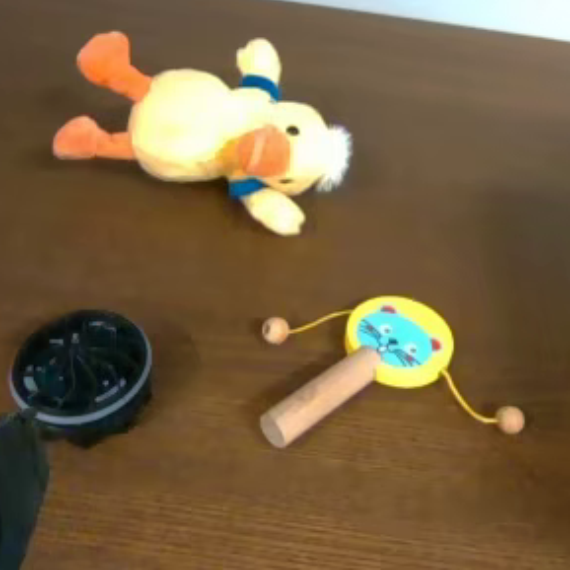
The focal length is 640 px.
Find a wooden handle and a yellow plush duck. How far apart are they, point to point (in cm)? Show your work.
Wooden handle: pixel (306, 405), depth ≈ 25.1 cm
Yellow plush duck: pixel (212, 133), depth ≈ 33.7 cm
Gap in the image plane ≈ 13.0 cm
Depth gap = 33.7 − 25.1 = 8.6 cm
Distance = √(gap in the image plane² + depth gap²) = √(13.0² + 8.6²) = 15.6 cm
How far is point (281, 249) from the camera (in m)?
0.339
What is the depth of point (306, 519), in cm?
23.2
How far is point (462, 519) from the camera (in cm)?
23.9
